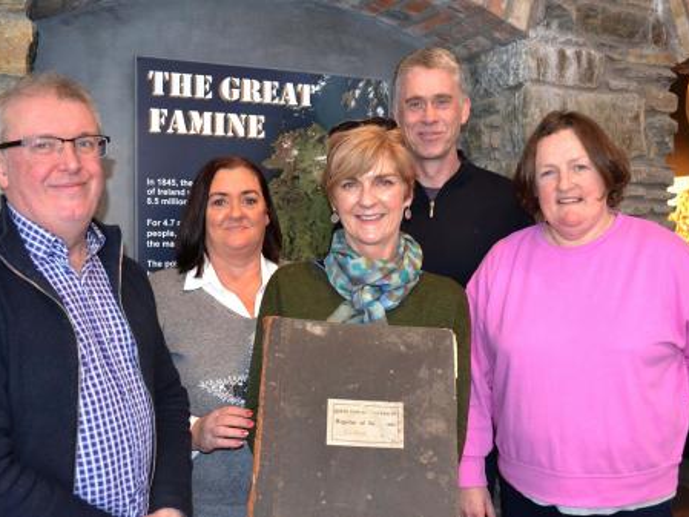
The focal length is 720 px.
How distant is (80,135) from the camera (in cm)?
138

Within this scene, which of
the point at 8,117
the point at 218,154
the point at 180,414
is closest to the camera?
the point at 8,117

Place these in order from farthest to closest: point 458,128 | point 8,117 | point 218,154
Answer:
1. point 218,154
2. point 458,128
3. point 8,117

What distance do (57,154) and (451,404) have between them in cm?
88

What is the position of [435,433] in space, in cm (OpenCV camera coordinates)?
(17, 32, 131)

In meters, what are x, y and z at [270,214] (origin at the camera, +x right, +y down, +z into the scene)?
(-0.23, -0.14, 2.20)

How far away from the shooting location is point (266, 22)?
307 centimetres

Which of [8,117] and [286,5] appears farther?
[286,5]

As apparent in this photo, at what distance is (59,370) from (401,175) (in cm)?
80

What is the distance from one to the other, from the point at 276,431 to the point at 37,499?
0.41 meters

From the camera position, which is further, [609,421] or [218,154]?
[218,154]

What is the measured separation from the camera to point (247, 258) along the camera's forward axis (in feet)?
6.79

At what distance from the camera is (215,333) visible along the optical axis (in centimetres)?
191

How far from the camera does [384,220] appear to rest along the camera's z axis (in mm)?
1581

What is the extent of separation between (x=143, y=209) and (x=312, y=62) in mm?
988

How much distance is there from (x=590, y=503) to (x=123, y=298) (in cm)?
118

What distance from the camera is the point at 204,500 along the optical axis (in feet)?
6.15

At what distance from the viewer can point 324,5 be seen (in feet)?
10.5

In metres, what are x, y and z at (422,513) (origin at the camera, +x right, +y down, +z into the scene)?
(0.14, 0.44, 1.25)

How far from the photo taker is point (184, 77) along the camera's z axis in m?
2.87

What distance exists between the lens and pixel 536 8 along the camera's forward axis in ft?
9.74

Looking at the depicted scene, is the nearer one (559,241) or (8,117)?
(8,117)

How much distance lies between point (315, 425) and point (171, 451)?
46cm
